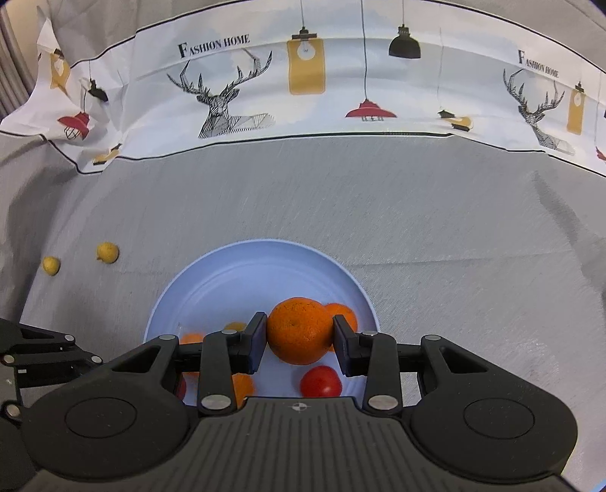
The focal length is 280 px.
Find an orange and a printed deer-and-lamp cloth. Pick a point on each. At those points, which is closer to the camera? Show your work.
Orange: at (299, 329), depth ≈ 12.9 cm
Printed deer-and-lamp cloth: at (303, 87), depth ≈ 42.1 cm
Compare the depths: 12.9 < 42.1
Closer to the camera: orange
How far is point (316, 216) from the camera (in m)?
0.304
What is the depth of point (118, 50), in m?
0.341
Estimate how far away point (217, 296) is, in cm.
25.8
